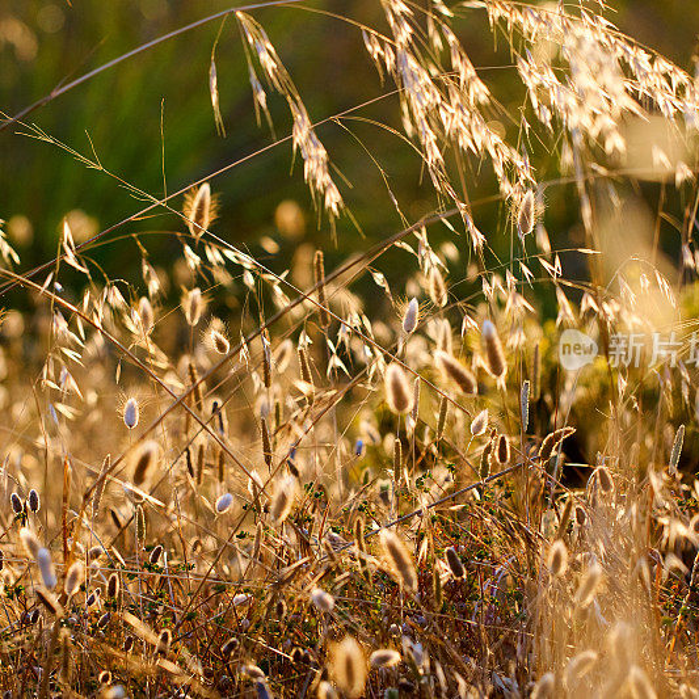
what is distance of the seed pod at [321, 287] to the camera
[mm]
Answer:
859 millimeters.
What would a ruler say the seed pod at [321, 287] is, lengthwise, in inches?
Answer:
1.7 inches.
